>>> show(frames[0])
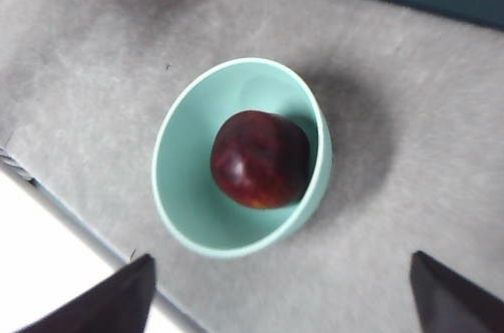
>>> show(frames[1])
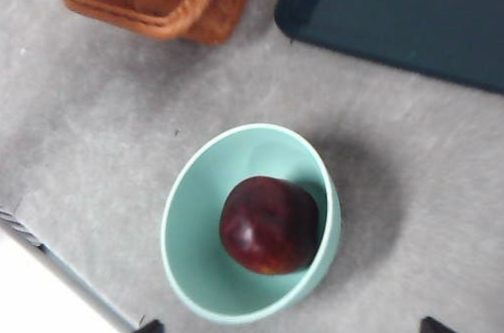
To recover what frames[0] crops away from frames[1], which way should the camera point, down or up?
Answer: up
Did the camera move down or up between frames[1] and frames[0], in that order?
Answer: down
